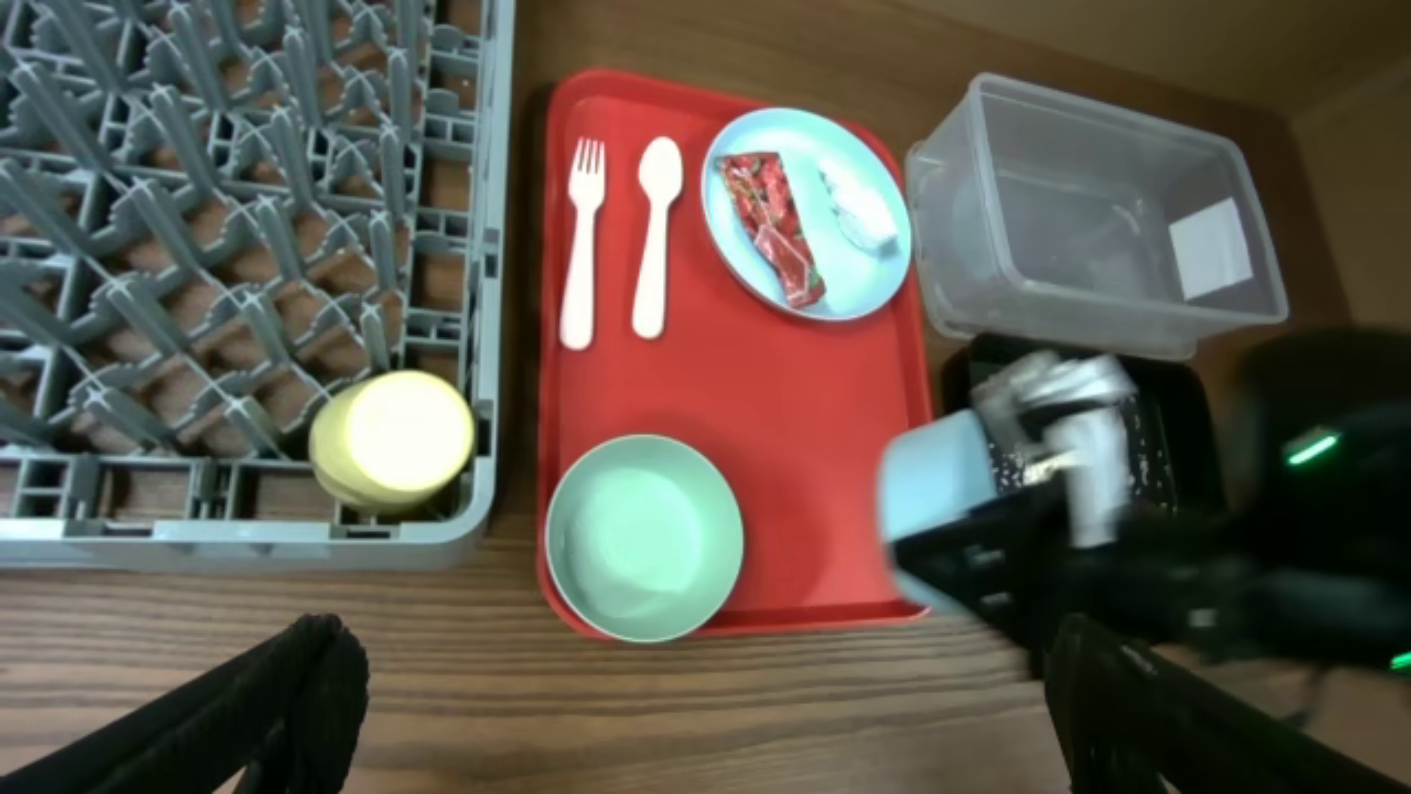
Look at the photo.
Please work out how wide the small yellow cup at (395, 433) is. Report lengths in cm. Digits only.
7.8

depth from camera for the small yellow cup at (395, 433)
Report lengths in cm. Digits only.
32.9

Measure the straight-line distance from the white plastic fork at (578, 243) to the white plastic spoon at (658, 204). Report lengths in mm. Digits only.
70

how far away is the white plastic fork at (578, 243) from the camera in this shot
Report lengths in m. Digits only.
0.493

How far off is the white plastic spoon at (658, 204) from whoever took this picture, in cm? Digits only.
52.4

